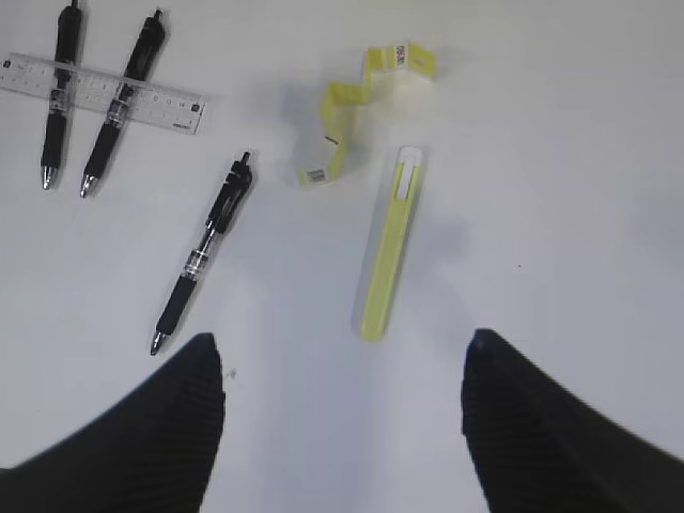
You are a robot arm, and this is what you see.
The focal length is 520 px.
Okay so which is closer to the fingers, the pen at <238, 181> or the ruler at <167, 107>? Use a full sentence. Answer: Relative to the fingertips, the closer of the pen at <238, 181> and the ruler at <167, 107> is the pen.
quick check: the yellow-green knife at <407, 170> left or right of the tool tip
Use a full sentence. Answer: In the photo, the yellow-green knife is found to the right of the gripper.
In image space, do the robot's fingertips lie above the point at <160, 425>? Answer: Yes.
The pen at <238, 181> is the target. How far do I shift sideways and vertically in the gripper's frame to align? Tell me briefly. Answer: Move the gripper 0.063 m left and 0.039 m down.
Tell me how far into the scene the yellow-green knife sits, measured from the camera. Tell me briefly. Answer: The yellow-green knife sits 0.337 m from the camera.
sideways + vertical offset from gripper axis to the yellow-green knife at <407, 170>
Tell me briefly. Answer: Shift 0.048 m right and 0.028 m down.
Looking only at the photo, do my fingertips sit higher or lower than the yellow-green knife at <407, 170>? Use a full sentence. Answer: The fingertips are lower in the photo.
